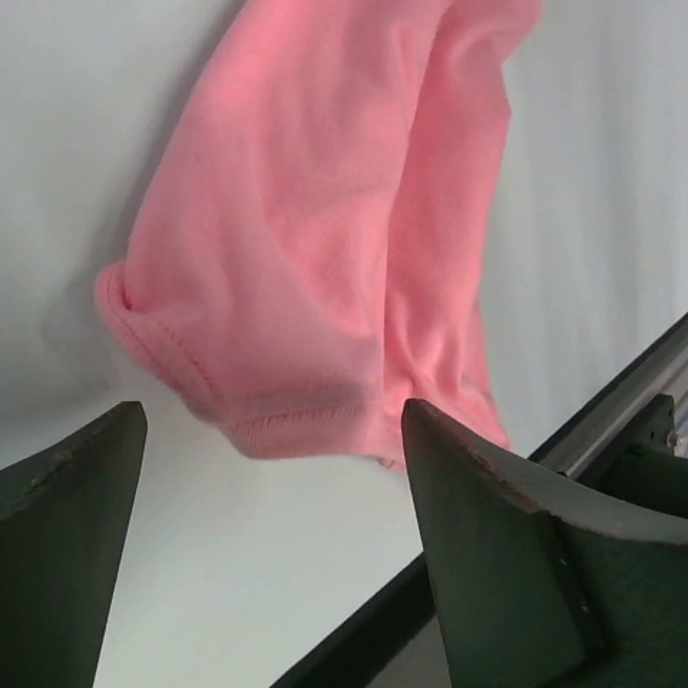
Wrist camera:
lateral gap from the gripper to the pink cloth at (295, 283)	Right: 0.7 cm
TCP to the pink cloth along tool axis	3.2 cm
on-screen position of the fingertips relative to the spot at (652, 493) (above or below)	Above
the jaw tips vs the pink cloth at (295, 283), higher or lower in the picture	Lower
